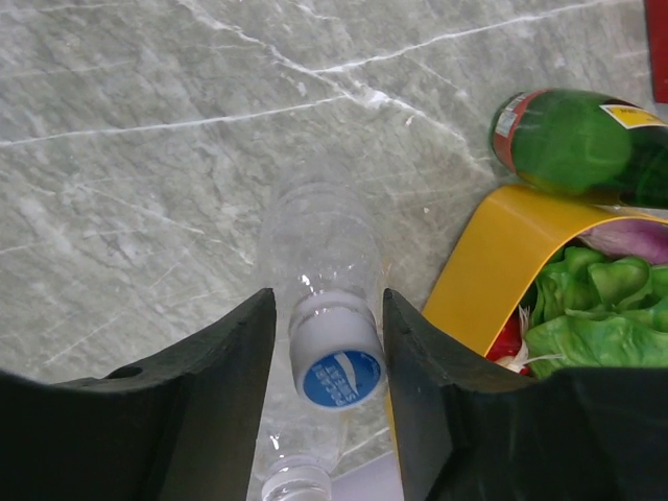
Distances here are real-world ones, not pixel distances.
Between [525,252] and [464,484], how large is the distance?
0.231m

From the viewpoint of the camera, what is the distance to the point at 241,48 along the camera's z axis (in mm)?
273

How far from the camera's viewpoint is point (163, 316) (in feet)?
1.156

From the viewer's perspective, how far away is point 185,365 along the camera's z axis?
0.080 metres

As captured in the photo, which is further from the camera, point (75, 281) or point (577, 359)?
point (75, 281)

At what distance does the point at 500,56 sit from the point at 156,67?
0.244m

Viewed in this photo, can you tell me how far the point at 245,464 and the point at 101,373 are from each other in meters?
0.327

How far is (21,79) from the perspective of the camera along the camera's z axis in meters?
0.260

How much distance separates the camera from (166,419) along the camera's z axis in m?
0.062

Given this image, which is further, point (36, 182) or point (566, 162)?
point (36, 182)

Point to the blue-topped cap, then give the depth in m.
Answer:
(337, 363), 0.116 m

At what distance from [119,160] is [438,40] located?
0.798 ft

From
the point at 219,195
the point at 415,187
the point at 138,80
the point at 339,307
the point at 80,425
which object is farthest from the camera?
the point at 415,187

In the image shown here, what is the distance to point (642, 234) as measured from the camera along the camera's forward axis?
0.283m

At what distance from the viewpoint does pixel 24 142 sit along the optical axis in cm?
27.6

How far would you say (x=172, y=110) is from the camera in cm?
28.2

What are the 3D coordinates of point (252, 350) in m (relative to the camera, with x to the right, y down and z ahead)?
(-0.025, 0.029, 0.115)

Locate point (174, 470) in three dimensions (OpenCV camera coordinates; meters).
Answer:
(-0.028, 0.037, 0.068)

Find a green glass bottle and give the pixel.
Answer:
[569,140]

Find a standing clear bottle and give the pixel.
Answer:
(316, 245)
